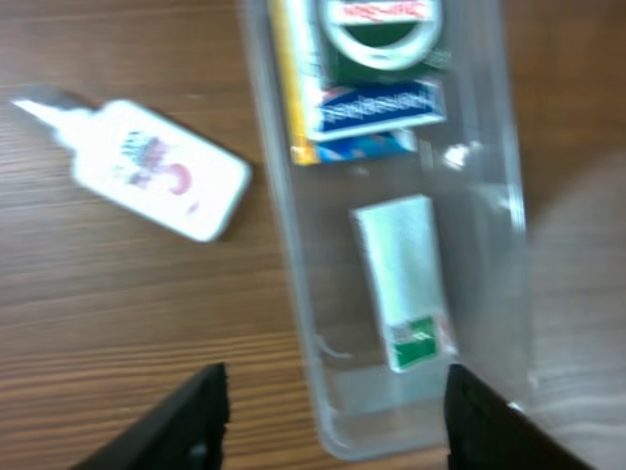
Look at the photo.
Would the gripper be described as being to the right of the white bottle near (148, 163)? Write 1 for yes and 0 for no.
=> 1
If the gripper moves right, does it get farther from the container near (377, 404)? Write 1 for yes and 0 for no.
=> 0
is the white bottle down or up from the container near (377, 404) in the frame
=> up
